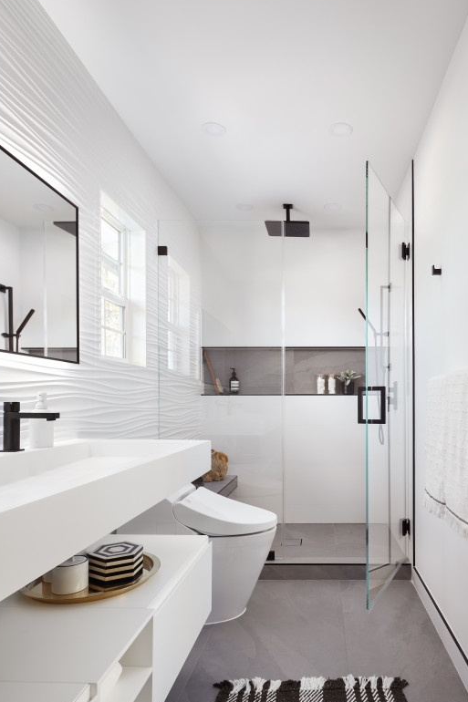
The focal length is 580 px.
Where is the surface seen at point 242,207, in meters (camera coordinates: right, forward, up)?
(0.06, 4.30, 1.06)

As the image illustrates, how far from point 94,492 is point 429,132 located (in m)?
2.60

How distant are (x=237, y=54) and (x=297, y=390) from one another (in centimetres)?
185

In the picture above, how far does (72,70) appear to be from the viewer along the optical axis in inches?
93.5

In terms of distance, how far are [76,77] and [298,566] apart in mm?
2886

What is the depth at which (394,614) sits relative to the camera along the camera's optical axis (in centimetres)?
289

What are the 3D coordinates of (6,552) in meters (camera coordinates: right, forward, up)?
(-0.33, 0.84, -0.29)

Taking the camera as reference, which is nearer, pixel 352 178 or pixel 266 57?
pixel 266 57

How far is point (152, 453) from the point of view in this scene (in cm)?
208

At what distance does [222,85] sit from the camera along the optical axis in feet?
8.68

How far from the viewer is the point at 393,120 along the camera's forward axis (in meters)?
3.00

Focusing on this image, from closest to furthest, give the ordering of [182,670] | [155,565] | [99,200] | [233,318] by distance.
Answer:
[155,565] → [182,670] → [99,200] → [233,318]

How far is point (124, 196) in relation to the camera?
3.01 meters

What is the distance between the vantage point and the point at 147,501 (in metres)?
1.48

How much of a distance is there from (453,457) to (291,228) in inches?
77.9

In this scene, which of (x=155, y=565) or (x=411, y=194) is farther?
(x=411, y=194)

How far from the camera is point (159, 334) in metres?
3.39

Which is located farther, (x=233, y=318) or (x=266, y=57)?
(x=233, y=318)

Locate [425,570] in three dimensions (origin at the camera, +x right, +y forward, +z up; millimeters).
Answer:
(1012, 3087, -1159)

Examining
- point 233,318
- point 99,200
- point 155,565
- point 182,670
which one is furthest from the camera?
point 233,318

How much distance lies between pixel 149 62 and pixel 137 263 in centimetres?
109

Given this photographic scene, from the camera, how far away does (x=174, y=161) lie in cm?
347

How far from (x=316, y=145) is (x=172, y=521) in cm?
218
